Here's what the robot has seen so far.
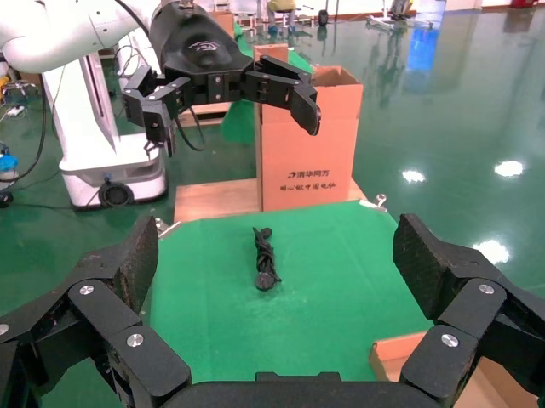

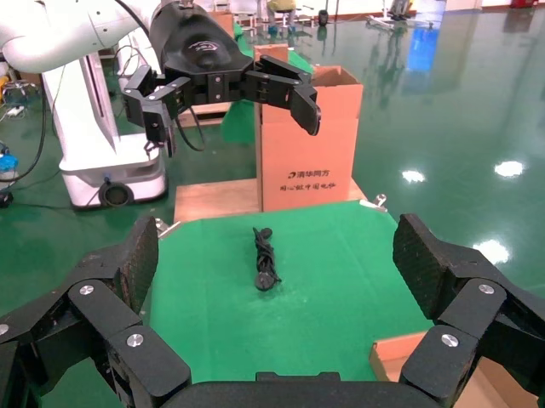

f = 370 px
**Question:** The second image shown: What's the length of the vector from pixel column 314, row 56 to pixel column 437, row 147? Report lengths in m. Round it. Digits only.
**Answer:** 2.3

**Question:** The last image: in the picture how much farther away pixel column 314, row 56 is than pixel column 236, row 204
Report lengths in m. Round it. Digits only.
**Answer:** 2.3

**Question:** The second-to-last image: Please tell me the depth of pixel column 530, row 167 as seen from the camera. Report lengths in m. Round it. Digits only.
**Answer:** 2.4

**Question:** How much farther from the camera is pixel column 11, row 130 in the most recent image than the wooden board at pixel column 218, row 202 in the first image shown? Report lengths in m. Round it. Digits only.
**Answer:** 1.0

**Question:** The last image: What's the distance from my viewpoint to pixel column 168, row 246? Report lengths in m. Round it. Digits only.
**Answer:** 0.9

